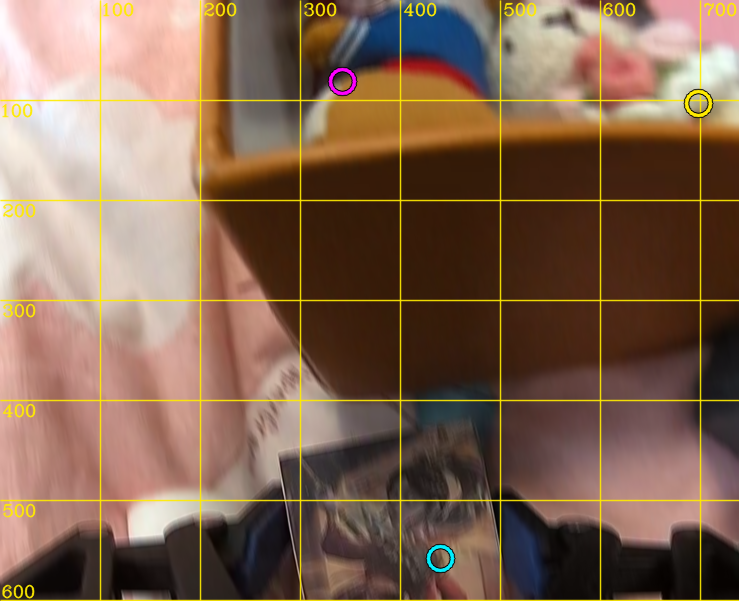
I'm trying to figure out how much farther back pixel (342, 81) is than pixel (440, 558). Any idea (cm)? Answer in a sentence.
The additional distance from the camera to pixel (342, 81), beyond pixel (440, 558), is 2.0 cm.
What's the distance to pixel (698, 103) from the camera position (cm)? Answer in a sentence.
The camera is separated from pixel (698, 103) by 10.0 cm.
